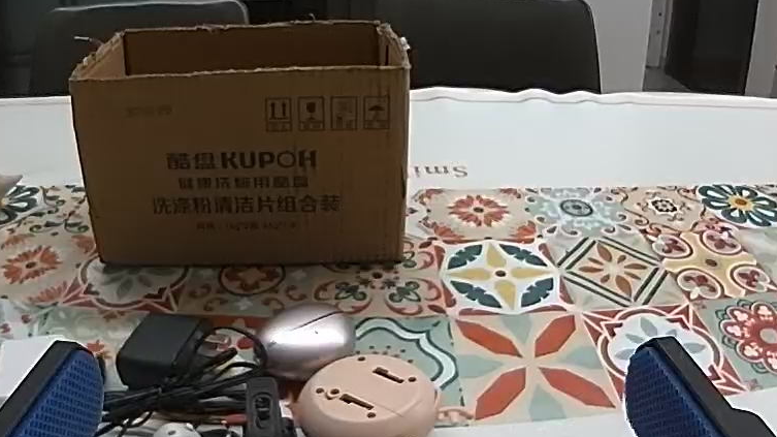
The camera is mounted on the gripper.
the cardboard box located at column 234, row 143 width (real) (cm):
23
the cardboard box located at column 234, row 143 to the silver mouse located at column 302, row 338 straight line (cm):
14
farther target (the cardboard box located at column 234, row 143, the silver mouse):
cardboard box
